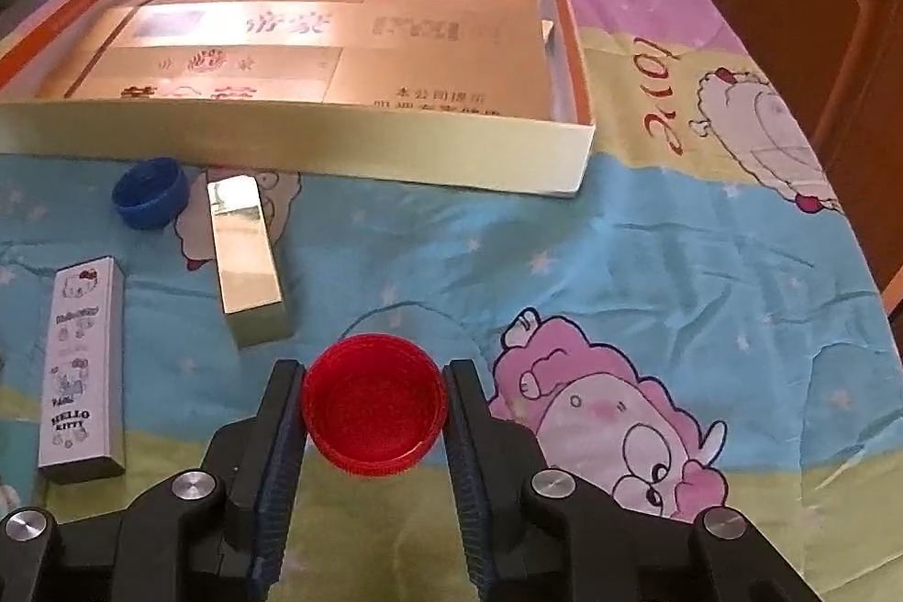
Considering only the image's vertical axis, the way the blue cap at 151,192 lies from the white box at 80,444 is up.
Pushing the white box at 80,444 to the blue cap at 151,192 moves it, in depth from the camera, farther
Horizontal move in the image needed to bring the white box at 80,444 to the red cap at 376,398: right.
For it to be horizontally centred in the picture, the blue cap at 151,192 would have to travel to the right.
